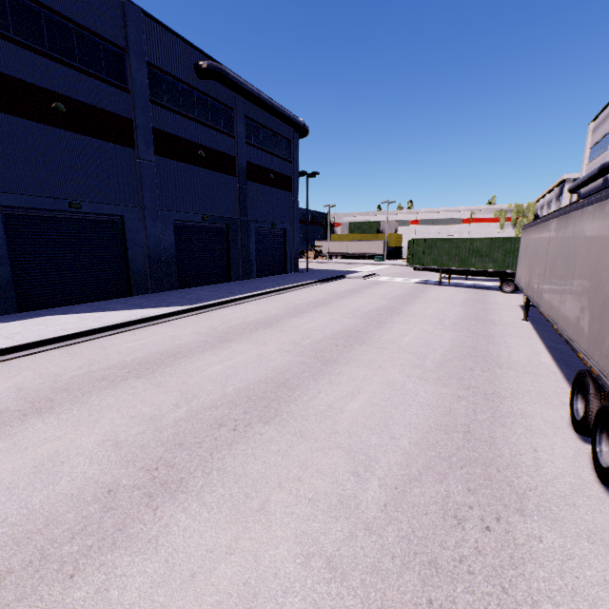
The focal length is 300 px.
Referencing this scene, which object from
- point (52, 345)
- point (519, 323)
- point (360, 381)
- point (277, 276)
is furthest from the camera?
point (277, 276)

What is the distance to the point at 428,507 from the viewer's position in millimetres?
3695

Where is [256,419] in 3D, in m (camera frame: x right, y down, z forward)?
(-0.88, 2.09, 5.56)

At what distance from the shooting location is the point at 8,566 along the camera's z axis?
3008 millimetres

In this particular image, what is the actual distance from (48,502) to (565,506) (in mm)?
6343

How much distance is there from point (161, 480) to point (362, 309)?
12025 mm

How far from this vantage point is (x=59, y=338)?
9.64 metres

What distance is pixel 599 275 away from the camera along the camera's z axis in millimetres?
4797

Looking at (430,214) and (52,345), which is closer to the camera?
(52,345)

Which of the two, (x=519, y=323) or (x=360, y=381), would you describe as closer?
(x=360, y=381)

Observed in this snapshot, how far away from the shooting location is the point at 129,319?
1174 centimetres

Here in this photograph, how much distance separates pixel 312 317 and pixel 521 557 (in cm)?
1061

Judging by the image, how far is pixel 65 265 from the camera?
14539 mm

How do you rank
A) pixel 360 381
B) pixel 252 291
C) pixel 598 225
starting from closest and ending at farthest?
pixel 598 225
pixel 360 381
pixel 252 291

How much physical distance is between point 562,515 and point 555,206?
83333 millimetres

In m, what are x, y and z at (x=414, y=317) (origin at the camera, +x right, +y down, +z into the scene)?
(4.84, 0.57, 13.41)

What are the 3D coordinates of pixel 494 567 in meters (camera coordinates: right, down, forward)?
(1.88, 2.60, 3.01)

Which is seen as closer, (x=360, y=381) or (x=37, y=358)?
(x=360, y=381)

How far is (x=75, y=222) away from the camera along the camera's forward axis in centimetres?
1474

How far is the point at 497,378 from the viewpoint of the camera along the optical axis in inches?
287

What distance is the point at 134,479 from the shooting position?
4.13 m

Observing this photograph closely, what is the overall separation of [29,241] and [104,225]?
332cm

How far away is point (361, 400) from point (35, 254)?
15567 millimetres
